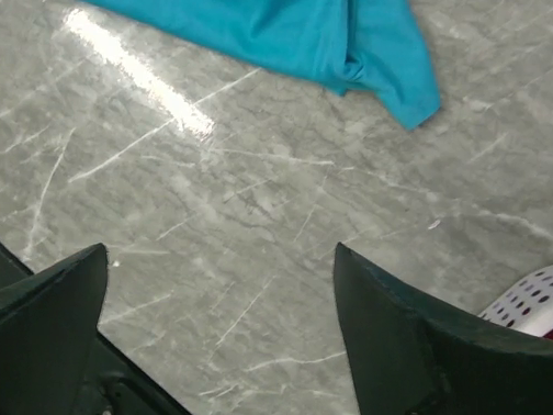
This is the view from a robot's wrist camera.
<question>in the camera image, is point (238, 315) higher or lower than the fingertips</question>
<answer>In the camera image, point (238, 315) appears lower than the fingertips.</answer>
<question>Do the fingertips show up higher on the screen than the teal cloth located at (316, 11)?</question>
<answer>No.</answer>
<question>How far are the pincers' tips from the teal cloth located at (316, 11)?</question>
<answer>My estimate: 19.2 cm.</answer>
